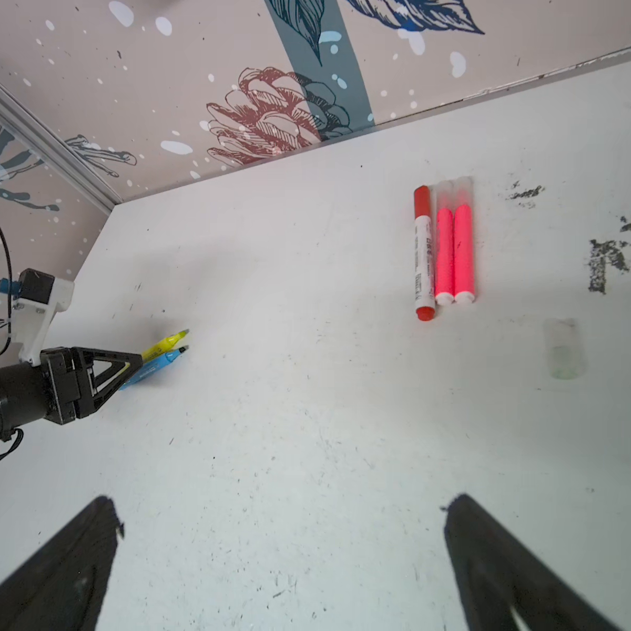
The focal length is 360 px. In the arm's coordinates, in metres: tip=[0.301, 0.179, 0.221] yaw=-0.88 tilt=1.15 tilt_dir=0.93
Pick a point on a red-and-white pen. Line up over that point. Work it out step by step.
Red-and-white pen: at (423, 256)
Spot straight below the gripper: (421, 554)
Offset right in the picture ≈ 0.056 m
Offset up in the picture ≈ 0.218 m
Picture right, in the arm's axes = (cos(yaw), sin(yaw)) = (cos(-0.88), sin(-0.88)) = (0.637, -0.771)
Picture up, in the arm's axes = (-sin(yaw), cos(yaw)) = (0.771, 0.637)
Move = offset right × picture right + offset up × picture up = 0.056 × (0.637, -0.771) + 0.218 × (0.771, 0.637) = (0.204, 0.096) m
Target = tip + move = (0.301, 0.179) + (0.204, 0.096) = (0.505, 0.275) m
Length of the move = √(0.204² + 0.096²) = 0.225 m
Already lined up (within 0.02 m)? 0.225 ≥ 0.02, so no
